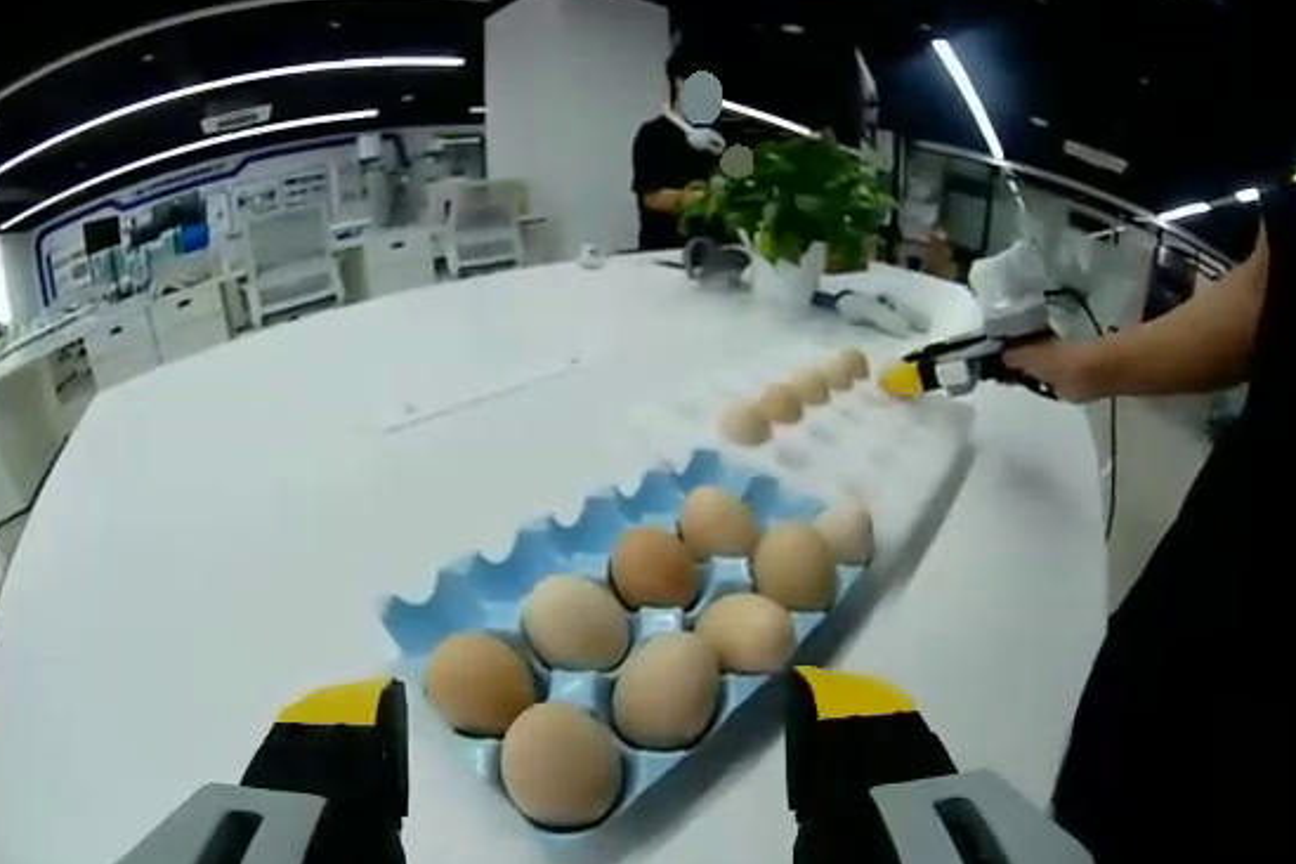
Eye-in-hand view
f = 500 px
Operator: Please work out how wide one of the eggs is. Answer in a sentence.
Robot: A gripper closing on one of the eggs needs an opening of about 4.9 cm.
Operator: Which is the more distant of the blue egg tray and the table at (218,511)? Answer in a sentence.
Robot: Between the blue egg tray and the table, the one lying at greater depth is the table.
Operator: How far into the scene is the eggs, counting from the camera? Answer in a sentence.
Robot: In camera coordinates, the eggs have a depth of 19.4 cm.
